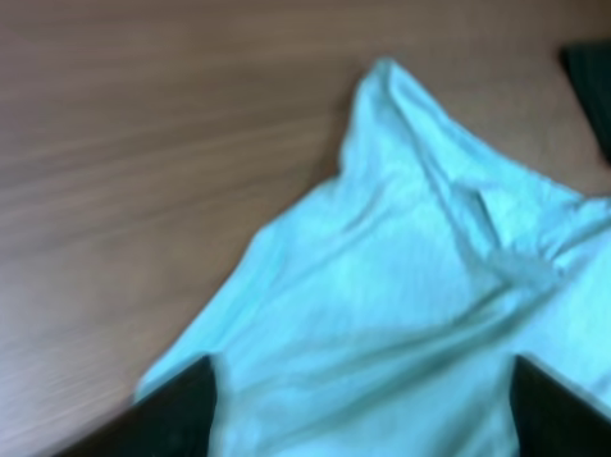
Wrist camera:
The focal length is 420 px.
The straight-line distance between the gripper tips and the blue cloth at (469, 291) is 25.6 centimetres.
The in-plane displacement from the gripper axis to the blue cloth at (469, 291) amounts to 8.3 centimetres to the right and 12.2 centimetres down.
